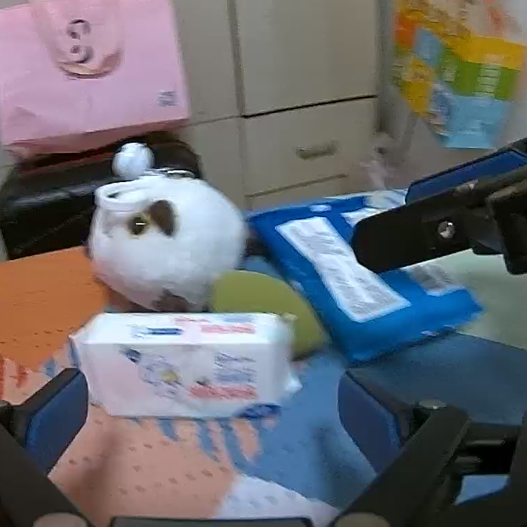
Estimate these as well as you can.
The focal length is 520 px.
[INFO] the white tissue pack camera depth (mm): 204
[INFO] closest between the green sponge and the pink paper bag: green sponge
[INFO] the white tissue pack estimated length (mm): 89
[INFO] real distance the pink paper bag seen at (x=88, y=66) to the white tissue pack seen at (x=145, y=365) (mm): 708
